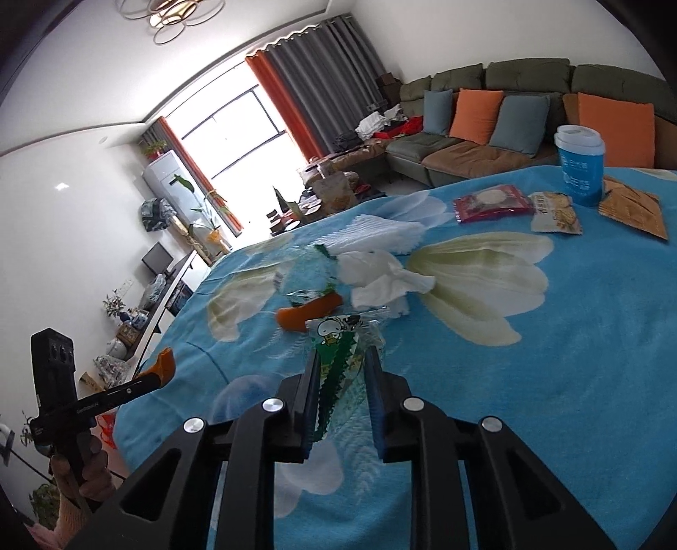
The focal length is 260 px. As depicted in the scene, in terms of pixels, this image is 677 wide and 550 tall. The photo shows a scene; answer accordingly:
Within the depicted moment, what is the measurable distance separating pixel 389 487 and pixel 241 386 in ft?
0.510

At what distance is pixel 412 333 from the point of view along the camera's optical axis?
0.569ft

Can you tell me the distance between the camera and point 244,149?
3217 millimetres

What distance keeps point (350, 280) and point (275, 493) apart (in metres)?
0.164

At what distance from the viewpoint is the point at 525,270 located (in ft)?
0.518

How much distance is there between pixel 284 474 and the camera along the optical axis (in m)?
0.134

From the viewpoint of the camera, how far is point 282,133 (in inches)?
125.12

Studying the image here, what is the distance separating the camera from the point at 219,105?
8.909 feet

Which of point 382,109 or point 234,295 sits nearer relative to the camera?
point 234,295

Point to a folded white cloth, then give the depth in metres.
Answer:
(381, 230), 0.240 metres

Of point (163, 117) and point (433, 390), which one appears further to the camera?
point (163, 117)

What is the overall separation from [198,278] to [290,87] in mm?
2713

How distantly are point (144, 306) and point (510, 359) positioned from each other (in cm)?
262.6

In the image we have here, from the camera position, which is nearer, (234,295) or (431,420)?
(431,420)

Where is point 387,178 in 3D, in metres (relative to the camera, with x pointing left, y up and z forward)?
(-0.444, 1.086, 2.280)

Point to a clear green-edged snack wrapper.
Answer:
[342,346]

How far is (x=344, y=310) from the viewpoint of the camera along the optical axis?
215mm

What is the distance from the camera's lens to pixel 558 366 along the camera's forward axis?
0.337ft

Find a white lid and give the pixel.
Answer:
(579,139)

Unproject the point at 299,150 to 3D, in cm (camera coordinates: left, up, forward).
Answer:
(56.2, 194.2, 314.6)
